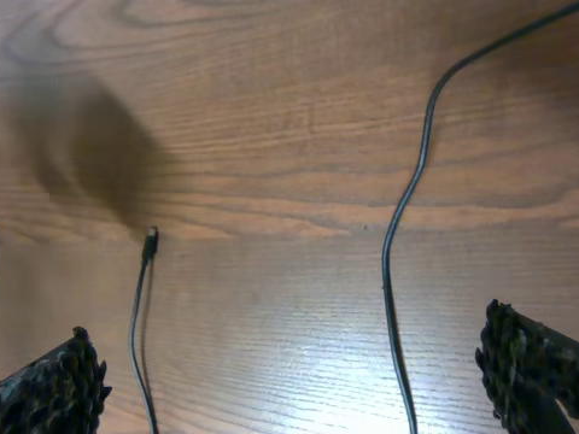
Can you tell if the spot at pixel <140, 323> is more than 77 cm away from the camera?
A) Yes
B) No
B)
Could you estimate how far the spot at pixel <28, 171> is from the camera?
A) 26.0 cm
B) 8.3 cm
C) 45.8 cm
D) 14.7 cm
C)
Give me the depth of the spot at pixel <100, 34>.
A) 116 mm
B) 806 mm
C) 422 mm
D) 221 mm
C)
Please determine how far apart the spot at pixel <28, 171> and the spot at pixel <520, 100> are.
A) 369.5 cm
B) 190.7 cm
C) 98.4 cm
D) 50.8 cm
D)
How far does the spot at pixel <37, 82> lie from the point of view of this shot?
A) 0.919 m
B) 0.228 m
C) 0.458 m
C)
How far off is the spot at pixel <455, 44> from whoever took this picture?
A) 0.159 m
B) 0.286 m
B)
